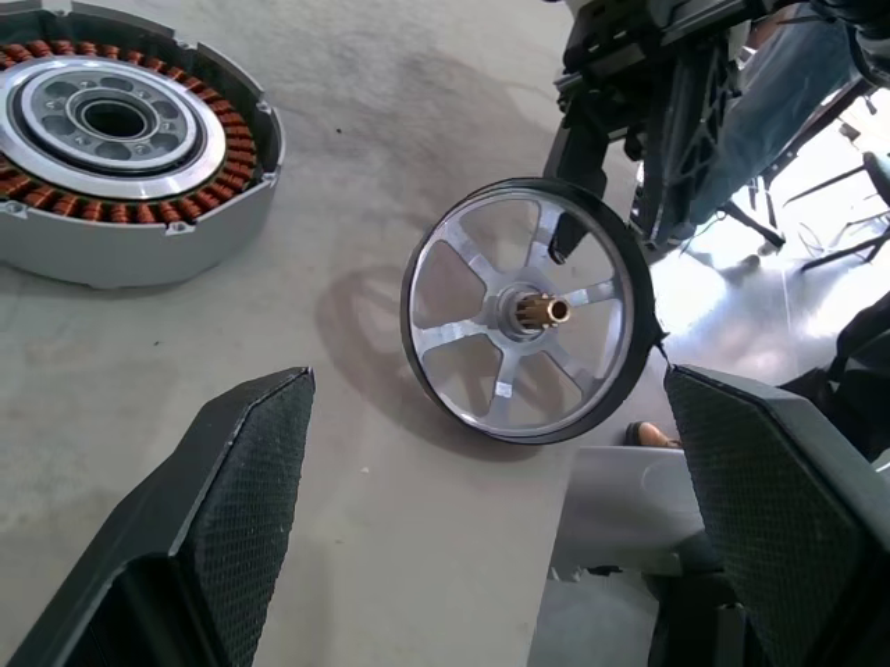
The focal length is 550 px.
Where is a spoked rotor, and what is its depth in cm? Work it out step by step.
Location: (526, 346)
Edge pixels: (438, 404), (620, 221)
Size in pixels = √((620 - 438)² + (404 - 221)²) = 258 px
Real size ≈ 8.6 cm
Distance from the camera = focal length · real size / size in pixels = 550 · 8.6 / 258 = 18.3 cm
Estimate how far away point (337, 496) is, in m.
0.151
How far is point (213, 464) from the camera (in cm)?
6.6
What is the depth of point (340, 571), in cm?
14.1
